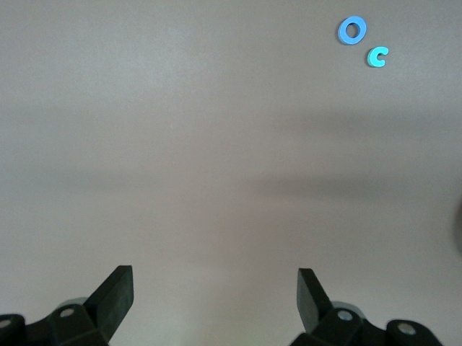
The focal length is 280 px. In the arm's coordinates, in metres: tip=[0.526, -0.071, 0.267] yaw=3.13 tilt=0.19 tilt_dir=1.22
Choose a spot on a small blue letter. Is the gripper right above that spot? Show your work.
Small blue letter: at (356, 21)
Going straight down, the gripper lands at: (237, 168)
Gap right in the picture ≈ 0.158 m
Gap up in the picture ≈ 0.198 m
Picture right, in the arm's axes = (cos(yaw), sin(yaw)) = (cos(3.13), sin(3.13)) = (-1.000, 0.012)
Picture up, in the arm's axes = (-sin(yaw), cos(yaw)) = (-0.012, -1.000)
Move = gap right × picture right + gap up × picture up = 0.158 × (-1.000, 0.012) + 0.198 × (-0.012, -1.000) = (-0.160, -0.196) m
New position = tip + move = (0.526, -0.071) + (-0.160, -0.196) = (0.366, -0.267) m
Length of the move = √((-0.160)² + (-0.196)²) = 0.253 m
Lined up (within 0.02 m)? 0.253 ≥ 0.02, so no
